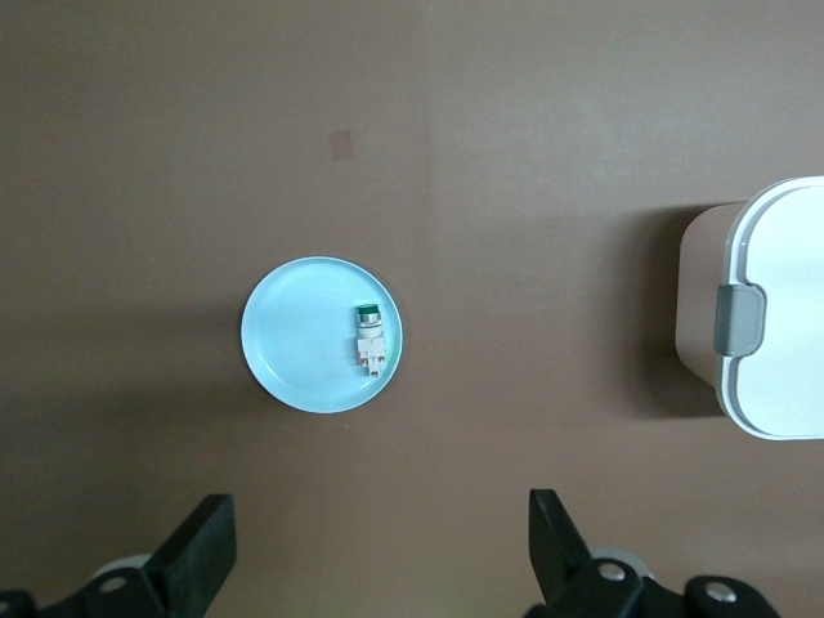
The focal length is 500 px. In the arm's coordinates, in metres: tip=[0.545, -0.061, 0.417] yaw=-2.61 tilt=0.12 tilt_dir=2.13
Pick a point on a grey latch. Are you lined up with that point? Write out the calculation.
Grey latch: at (742, 303)
Where the gripper would land: (406, 293)
Gap right in the picture ≈ 0.296 m
Gap up in the picture ≈ 0.012 m
Picture right, in the arm's axes = (cos(yaw), sin(yaw)) = (cos(-2.61), sin(-2.61)) = (-0.862, -0.507)
Picture up, in the arm's axes = (-sin(yaw), cos(yaw)) = (0.507, -0.862)
Move = gap right * picture right + gap up * picture up = 0.296 * (-0.862, -0.507) + 0.012 * (0.507, -0.862) = (-0.249, -0.160) m
New position = tip + move = (0.545, -0.061) + (-0.249, -0.160) = (0.296, -0.221) m
Distance to move = sqrt((-0.249)^2 + (-0.160)^2) = 0.296 m
Lined up (within 0.02 m)? 0.296 >= 0.02, so no
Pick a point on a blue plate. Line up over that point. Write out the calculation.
Blue plate: at (299, 331)
Where the gripper would land: (406, 293)
Gap right in the picture ≈ -0.125 m
Gap up in the picture ≈ -0.041 m
Picture right, in the arm's axes = (cos(yaw), sin(yaw)) = (cos(-2.61), sin(-2.61)) = (-0.862, -0.507)
Picture up, in the arm's axes = (-sin(yaw), cos(yaw)) = (0.507, -0.862)
Move = gap right * picture right + gap up * picture up = -0.125 * (-0.862, -0.507) + (-0.041) * (0.507, -0.862) = (0.087, 0.099) m
New position = tip + move = (0.545, -0.061) + (0.087, 0.099) = (0.632, 0.038) m
Distance to move = sqrt(0.087^2 + 0.099^2) = 0.132 m
Lined up before moving (within 0.02 m)? 0.132 >= 0.02, so no
